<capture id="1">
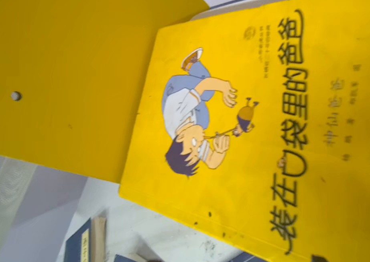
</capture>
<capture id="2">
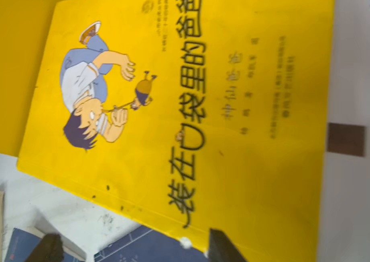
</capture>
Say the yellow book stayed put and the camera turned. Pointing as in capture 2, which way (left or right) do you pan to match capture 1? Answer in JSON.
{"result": "left"}
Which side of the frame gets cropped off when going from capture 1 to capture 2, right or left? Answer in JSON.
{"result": "left"}
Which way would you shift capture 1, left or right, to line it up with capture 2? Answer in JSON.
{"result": "left"}
